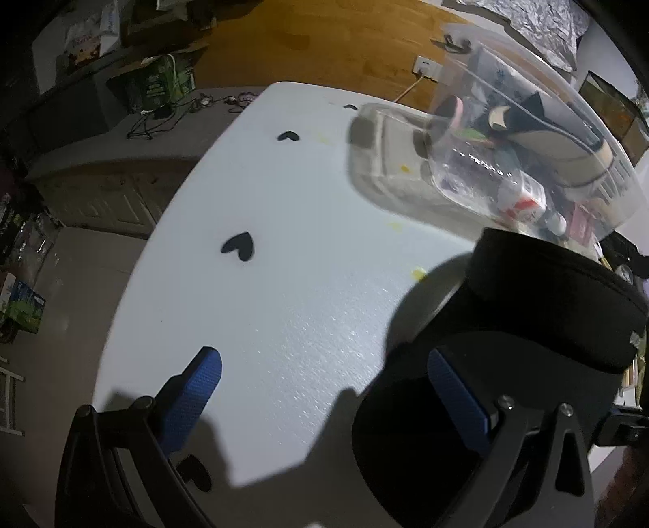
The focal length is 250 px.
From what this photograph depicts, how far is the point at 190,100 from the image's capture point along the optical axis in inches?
29.85

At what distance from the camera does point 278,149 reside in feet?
0.89

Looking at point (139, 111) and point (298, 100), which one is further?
point (139, 111)

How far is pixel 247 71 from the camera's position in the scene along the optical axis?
78.6 cm

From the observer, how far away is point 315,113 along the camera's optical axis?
0.33 metres

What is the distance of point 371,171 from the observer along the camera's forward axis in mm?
273

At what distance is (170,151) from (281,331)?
2.369ft

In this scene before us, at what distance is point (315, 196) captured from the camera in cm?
23.9

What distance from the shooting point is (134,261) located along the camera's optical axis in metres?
0.97

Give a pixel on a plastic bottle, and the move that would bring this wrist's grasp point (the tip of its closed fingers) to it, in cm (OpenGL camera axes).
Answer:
[507, 187], offset (23.1, 14.8, -10.2)

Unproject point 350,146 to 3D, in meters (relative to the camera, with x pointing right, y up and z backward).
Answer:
(0.036, 0.173, -0.294)

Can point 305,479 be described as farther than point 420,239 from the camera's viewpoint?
No

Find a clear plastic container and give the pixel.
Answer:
[527, 134]

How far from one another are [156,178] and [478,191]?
2.901 feet

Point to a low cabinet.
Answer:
(102, 195)

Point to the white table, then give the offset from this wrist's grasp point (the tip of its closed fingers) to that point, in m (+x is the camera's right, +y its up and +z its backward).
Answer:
(264, 284), offset (-0.045, 0.030, -0.058)

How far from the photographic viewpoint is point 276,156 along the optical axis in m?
0.26

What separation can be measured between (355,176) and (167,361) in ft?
0.84

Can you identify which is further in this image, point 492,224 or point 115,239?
point 115,239

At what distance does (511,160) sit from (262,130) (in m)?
0.34

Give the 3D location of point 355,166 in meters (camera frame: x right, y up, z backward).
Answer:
(0.039, 0.132, -0.272)
